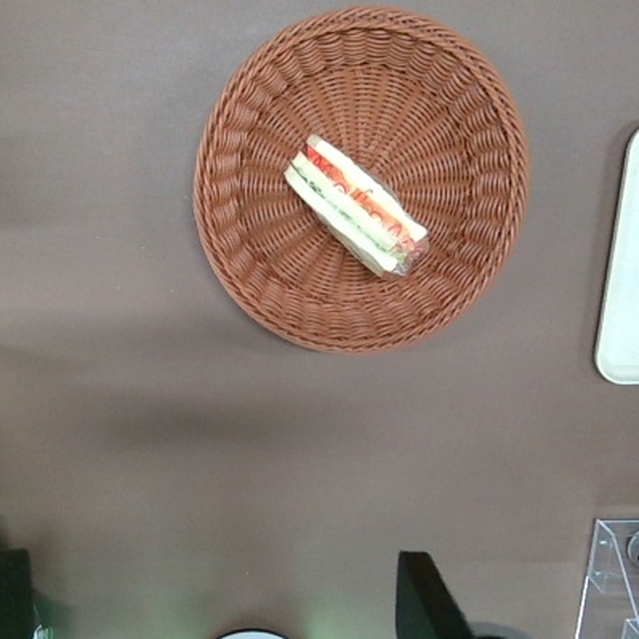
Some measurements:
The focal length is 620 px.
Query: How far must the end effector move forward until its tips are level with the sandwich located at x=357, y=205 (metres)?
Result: Around 0.375 m.
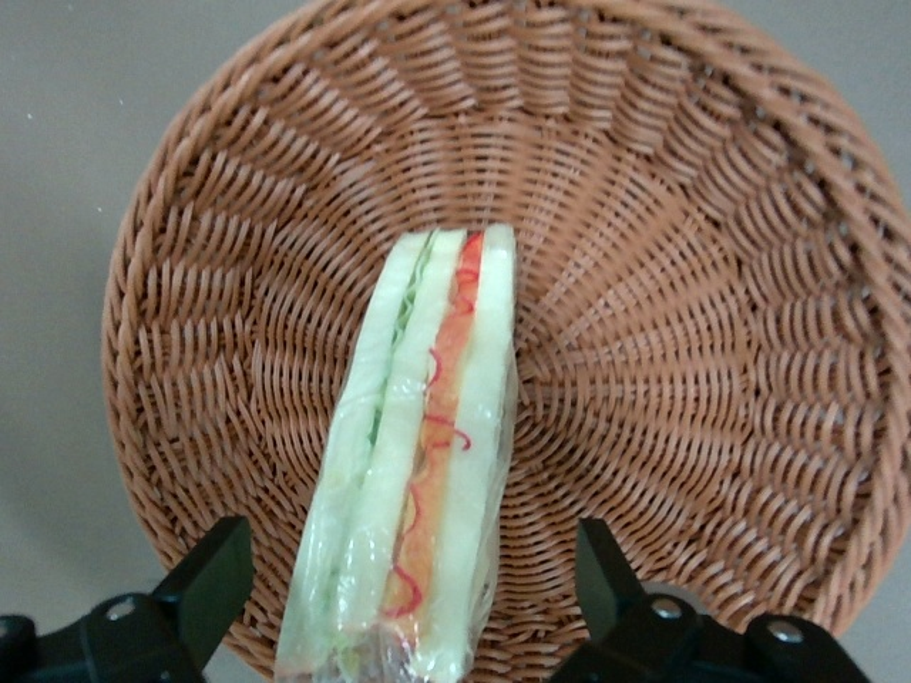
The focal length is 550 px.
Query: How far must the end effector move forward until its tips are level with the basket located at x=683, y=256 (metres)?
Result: Around 0.064 m.
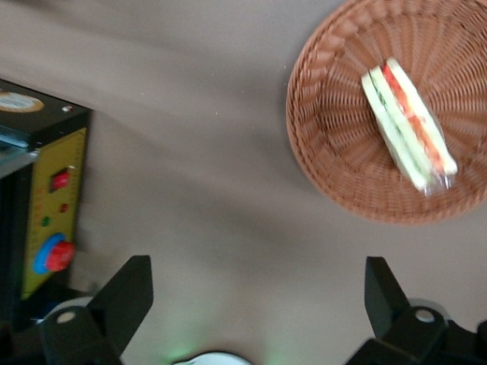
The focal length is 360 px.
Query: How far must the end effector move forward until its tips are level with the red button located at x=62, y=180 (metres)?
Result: Around 0.313 m.
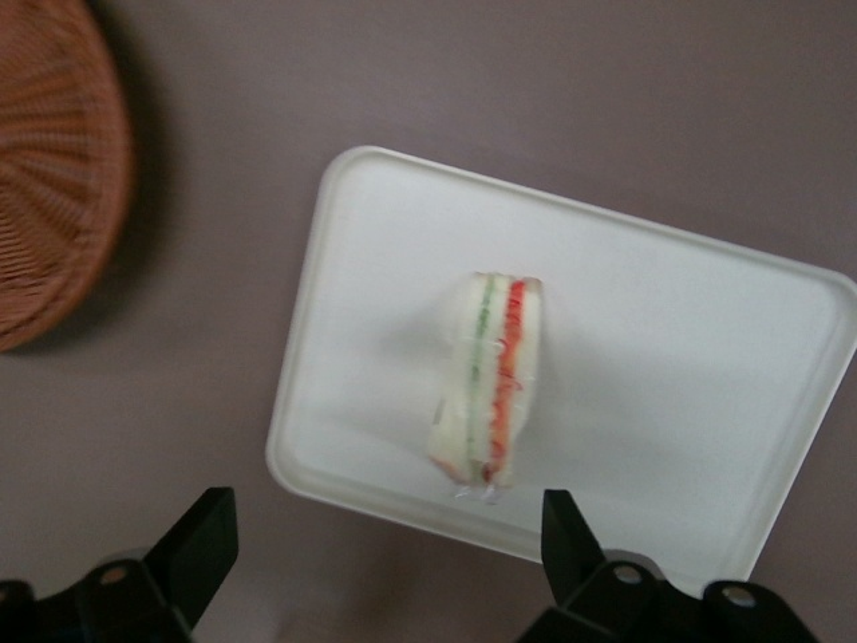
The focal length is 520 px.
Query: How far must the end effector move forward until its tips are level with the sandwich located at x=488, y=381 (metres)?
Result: Around 0.153 m.
